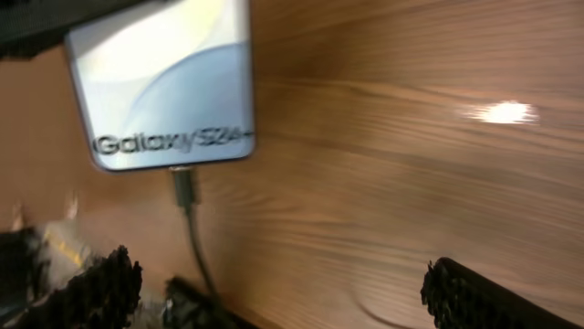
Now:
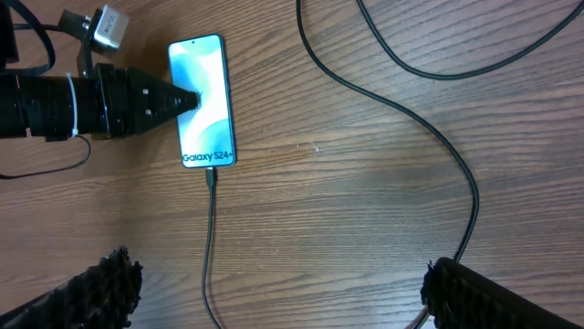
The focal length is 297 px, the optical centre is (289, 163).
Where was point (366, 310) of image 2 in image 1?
hidden
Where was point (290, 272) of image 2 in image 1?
[423, 242]
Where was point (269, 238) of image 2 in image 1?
[412, 198]
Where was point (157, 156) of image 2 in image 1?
[307, 71]
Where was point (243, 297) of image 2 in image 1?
[351, 248]
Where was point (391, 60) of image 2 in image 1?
out of view
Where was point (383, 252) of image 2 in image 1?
[569, 262]
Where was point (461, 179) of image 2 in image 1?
out of view
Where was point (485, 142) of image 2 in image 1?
out of view
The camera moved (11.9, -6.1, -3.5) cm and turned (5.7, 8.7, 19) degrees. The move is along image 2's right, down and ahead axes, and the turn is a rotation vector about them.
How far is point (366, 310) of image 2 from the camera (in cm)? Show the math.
In image 1: hidden, so can't triangulate
Estimated depth ≈ 33.3 cm
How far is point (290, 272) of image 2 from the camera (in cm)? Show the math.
In image 1: (423, 242)
Lens distortion: small
Without the rotation = (423, 242) rotated by (-5.7, -8.7, -19) degrees = (397, 229)
Disparity in x = 397 - 290 = 107 px
Pixels from centre = 397 - 289 = 108 px
Depth = (focal length · move right - pixels from centre · move ahead) / disparity = (297 · 11.9 - 108 · (-3.5)) / 107 = (3534.3 - (-378)) / 107 = 3912.3 / 107 = 36.6 cm
